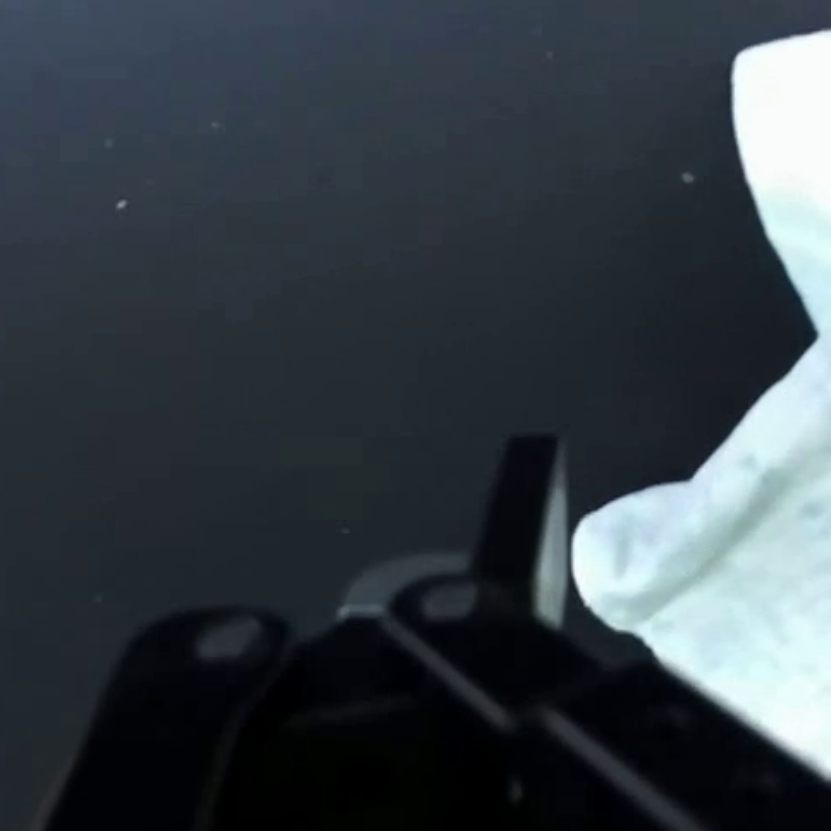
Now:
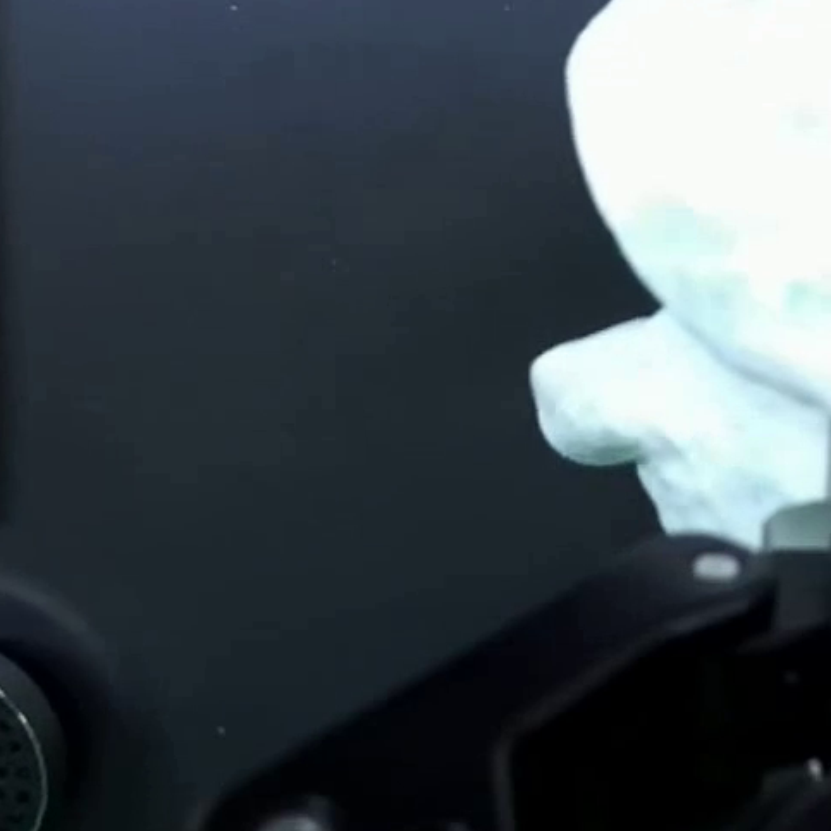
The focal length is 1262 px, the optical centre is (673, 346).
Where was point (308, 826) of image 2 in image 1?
on the gripper
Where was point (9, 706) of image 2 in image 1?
out of view
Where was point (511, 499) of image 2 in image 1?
out of view
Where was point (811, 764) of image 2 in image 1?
on the gripper
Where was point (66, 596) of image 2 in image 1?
out of view
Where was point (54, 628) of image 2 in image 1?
out of view
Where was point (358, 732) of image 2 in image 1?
on the gripper
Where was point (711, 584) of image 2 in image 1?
on the gripper
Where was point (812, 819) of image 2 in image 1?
on the gripper
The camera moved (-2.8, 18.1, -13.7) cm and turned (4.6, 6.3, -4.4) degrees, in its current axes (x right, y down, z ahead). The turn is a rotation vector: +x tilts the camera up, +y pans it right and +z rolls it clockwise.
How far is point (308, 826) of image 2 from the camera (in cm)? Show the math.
In image 1: it moves with the camera, so can't triangulate
Depth by eye ≈ 8.6 cm
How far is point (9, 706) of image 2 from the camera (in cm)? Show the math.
In image 1: out of view, so can't triangulate
Depth by eye ≈ 42.7 cm
